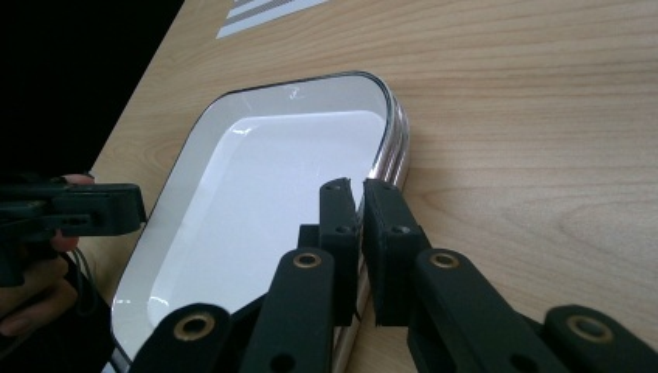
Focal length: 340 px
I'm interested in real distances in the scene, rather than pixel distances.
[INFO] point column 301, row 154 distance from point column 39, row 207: 14.1 cm.
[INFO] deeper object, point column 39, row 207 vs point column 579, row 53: Point column 39, row 207.
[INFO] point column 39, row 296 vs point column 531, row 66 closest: Point column 531, row 66.
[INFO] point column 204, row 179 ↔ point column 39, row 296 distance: 13.4 cm.
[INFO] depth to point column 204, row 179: 21.9 cm.
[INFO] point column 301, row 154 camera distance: 18.0 cm.
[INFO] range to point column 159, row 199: 20.5 cm.
